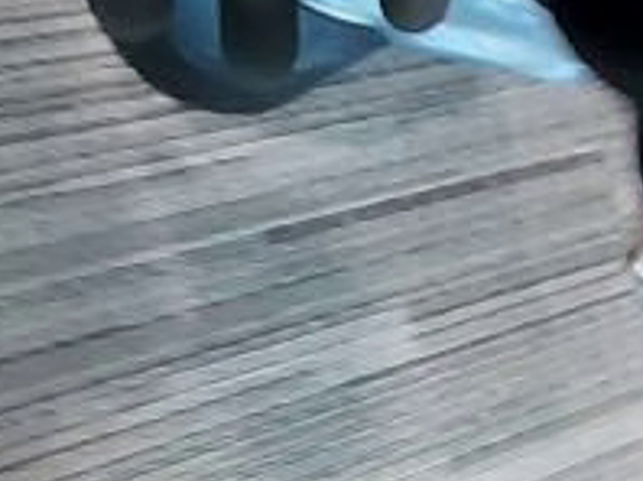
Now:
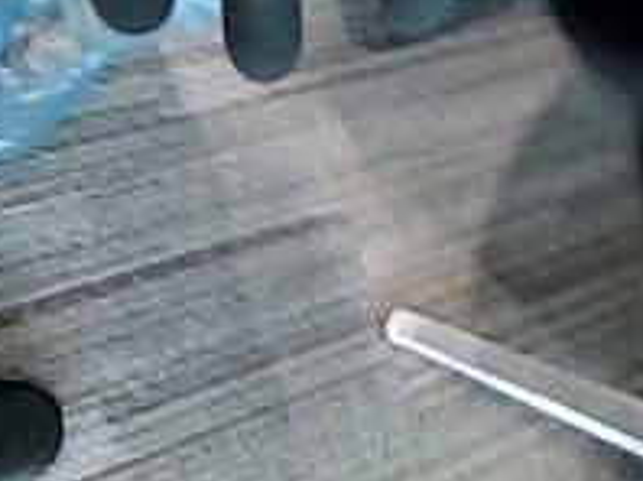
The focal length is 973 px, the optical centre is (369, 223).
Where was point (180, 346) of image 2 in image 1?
[469, 267]
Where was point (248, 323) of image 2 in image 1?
[523, 253]
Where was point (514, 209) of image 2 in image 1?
out of view
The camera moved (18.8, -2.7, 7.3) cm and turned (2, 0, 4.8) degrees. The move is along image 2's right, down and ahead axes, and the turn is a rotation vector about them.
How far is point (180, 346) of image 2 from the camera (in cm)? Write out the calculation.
Same point in image 1: (469, 267)
Lens distortion: small
Corrected for the turn = (469, 267) rotated by (-2, 0, -4.8) degrees = (474, 293)
Parallax in x = 474 - 180 = 294 px
Pixels from centre = 474 - 369 = 105 px
Depth = (focal length · move right - pixels from centre · move ahead) / parallax = (973 · 18.8 - 105 · 7.3) / 294 = (18292.4 - 766.5) / 294 = 17525.9 / 294 = 59.6 cm
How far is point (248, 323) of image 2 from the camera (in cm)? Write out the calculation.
Same point in image 1: (523, 253)
Lens distortion: small
Corrected for the turn = (523, 253) rotated by (-2, 0, -4.8) degrees = (527, 274)
Parallax in x = 527 - 248 = 279 px
Pixels from centre = 527 - 369 = 158 px
Depth = (focal length · move right - pixels from centre · move ahead) / parallax = (973 · 18.8 - 158 · 7.3) / 279 = (18292.4 - 1153.4) / 279 = 17139 / 279 = 61.4 cm
